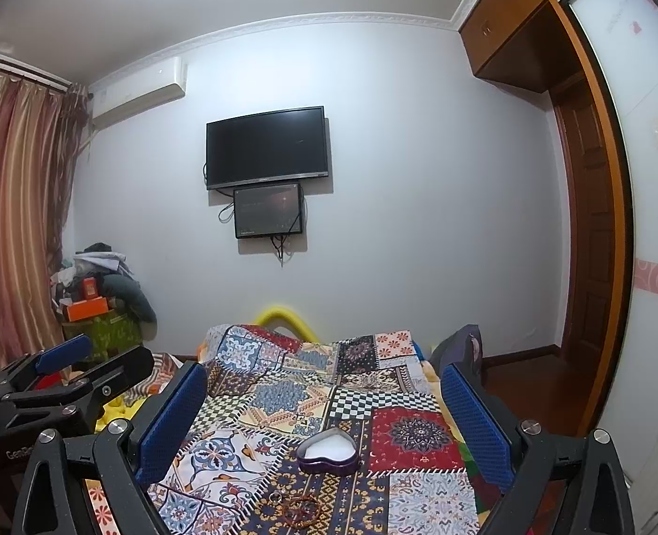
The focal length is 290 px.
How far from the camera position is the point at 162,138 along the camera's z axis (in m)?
1.608

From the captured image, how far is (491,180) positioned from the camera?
1.595 m

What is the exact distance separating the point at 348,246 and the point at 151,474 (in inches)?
64.02

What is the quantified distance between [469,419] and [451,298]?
1.751 metres

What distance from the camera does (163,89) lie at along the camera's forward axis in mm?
1460

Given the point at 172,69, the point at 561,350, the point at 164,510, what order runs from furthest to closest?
the point at 561,350
the point at 172,69
the point at 164,510

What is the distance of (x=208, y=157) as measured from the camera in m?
1.547

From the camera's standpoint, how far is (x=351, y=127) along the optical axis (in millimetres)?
1587

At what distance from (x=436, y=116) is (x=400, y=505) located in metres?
1.889

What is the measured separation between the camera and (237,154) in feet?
5.068

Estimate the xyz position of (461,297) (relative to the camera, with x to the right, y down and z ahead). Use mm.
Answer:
(832, 176, 1682)

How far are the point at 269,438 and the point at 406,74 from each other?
6.553 ft

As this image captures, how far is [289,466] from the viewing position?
0.397m

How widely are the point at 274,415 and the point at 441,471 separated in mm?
343

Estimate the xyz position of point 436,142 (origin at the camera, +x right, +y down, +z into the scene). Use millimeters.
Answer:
(660, -772, 1581)

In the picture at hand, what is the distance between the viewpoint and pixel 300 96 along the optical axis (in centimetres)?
156.8

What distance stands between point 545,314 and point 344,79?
2.122m

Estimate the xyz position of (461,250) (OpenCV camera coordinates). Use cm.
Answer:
(80.7, -11.4, 164.8)

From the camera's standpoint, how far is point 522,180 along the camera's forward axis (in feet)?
5.200

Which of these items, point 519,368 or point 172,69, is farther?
point 519,368

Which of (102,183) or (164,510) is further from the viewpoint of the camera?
(102,183)

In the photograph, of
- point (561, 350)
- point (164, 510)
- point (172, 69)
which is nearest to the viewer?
point (164, 510)
